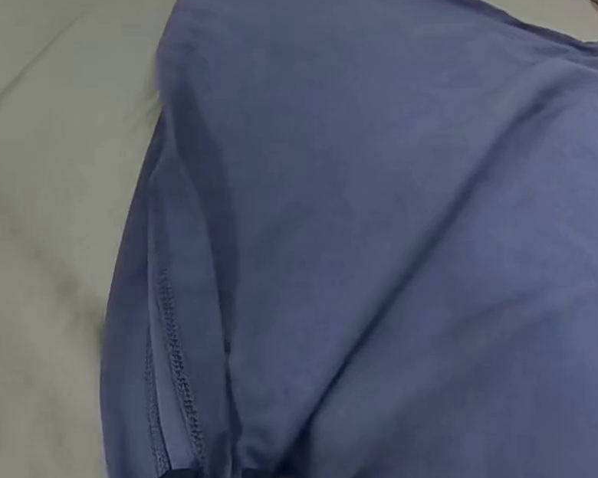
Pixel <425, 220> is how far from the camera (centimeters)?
20.6 cm
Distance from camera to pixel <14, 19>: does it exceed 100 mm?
yes
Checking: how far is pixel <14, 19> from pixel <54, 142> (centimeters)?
14.9 cm
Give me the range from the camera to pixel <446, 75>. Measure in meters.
0.302 m
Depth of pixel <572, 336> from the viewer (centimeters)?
19.1 cm
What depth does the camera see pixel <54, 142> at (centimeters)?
17.0 cm
